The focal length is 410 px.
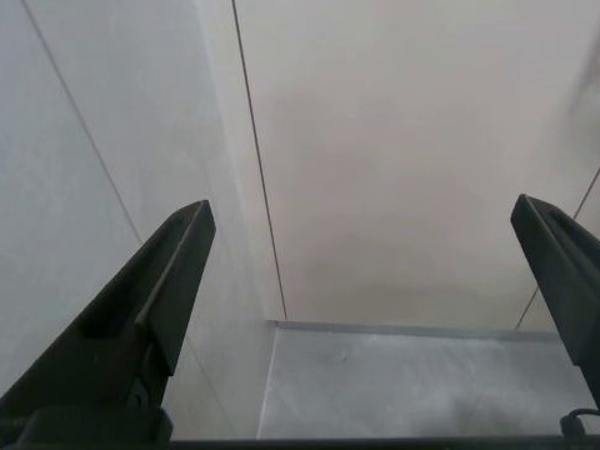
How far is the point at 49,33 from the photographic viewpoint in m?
0.19

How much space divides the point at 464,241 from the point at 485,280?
9.7 cm

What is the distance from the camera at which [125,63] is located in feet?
0.79

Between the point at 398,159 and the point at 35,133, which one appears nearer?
the point at 35,133

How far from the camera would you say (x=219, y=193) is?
1.397 ft

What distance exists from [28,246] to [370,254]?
0.44m

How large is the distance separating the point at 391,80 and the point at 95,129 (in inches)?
10.60

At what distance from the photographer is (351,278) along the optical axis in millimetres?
613

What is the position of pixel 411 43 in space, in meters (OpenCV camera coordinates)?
(0.100, -0.162, 0.356)

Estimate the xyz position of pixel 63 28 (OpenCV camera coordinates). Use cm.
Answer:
(-10.7, -9.0, 19.5)

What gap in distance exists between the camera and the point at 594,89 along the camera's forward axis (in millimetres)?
369

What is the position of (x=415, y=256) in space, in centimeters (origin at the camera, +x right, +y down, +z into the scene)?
(16.5, 4.5, 56.5)

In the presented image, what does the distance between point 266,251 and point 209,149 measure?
0.23 meters

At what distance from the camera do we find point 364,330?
0.80m

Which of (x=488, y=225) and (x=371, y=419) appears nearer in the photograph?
(x=488, y=225)

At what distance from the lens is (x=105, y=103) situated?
22.7 centimetres

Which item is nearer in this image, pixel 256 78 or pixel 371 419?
pixel 256 78

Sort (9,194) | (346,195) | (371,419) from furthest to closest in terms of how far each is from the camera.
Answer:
(371,419) > (346,195) > (9,194)

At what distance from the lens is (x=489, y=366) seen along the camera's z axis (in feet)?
2.40

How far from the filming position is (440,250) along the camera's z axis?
55.2 cm

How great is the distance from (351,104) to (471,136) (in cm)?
13.5

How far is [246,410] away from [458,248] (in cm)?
38.5

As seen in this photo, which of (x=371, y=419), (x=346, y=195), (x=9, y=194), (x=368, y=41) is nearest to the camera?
(x=9, y=194)
